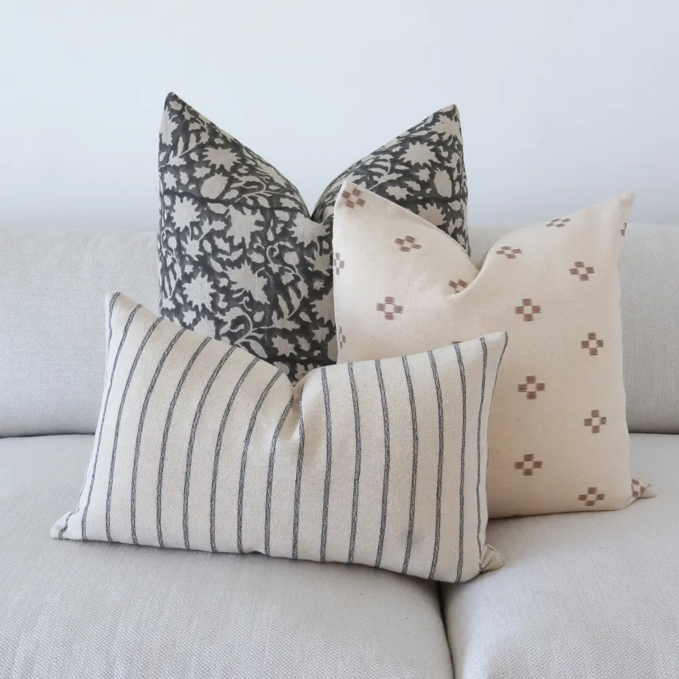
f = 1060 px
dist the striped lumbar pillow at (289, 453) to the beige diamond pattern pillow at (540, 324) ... 0.4 m.
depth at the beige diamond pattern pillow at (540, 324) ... 1.6 m.
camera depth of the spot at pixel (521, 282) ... 1.6 m.
